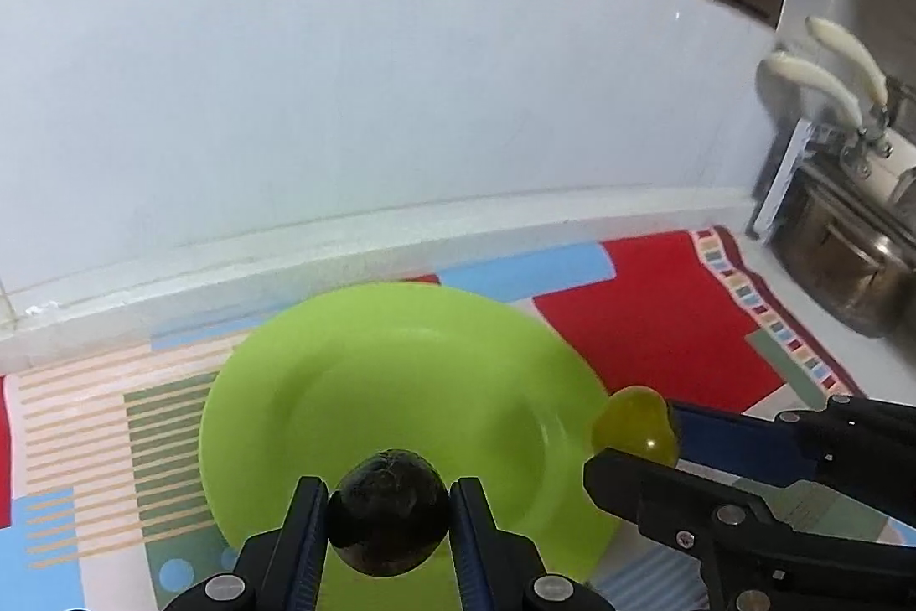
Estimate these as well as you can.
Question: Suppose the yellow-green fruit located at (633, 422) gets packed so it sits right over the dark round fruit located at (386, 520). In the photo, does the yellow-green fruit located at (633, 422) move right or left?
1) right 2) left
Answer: 2

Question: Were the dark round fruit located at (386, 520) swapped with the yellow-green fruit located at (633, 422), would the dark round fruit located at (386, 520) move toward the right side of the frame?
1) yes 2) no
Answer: 1

